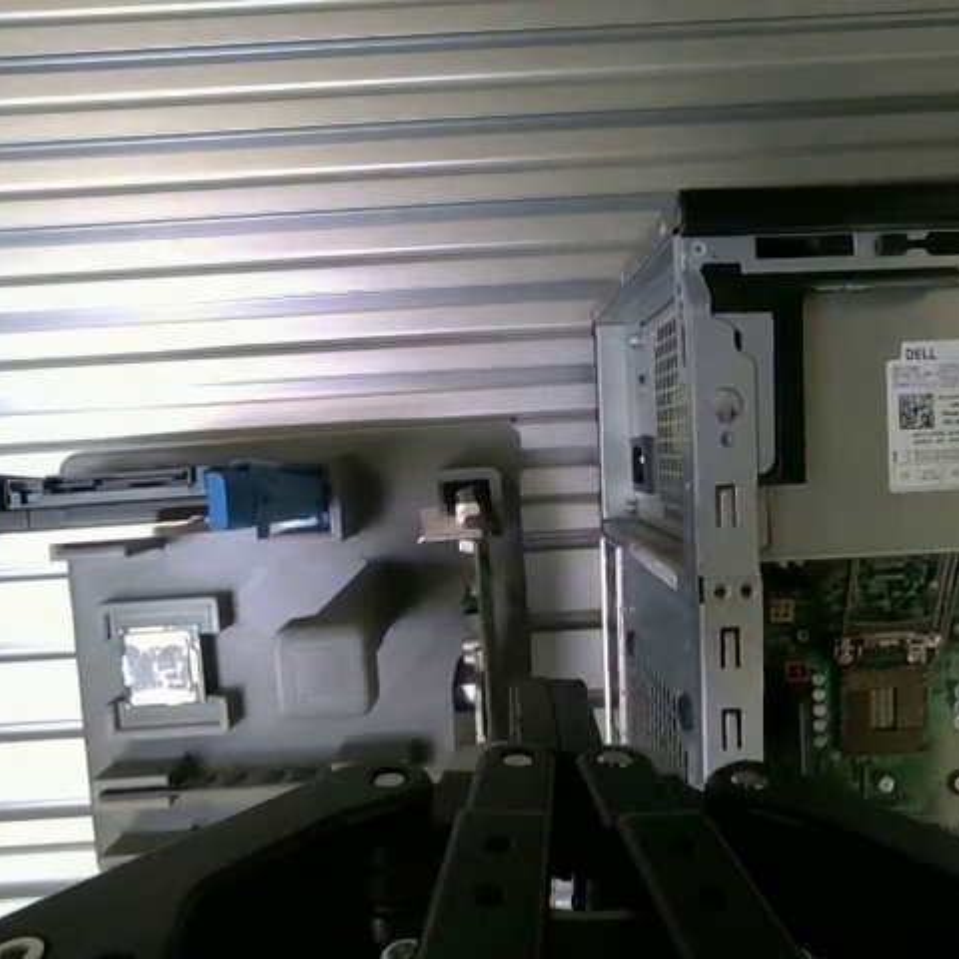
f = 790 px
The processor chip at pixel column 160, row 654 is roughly 3.6 centimeters across.
